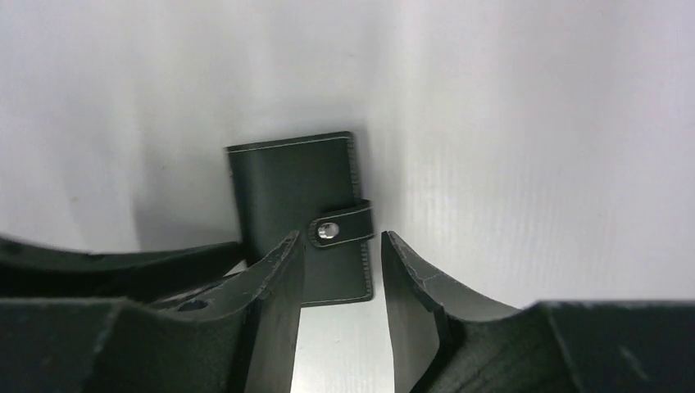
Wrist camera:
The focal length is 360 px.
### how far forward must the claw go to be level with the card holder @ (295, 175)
About 0.06 m

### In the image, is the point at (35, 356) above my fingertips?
No

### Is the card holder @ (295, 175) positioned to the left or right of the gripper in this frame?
Left

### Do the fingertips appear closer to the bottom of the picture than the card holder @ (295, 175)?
Yes

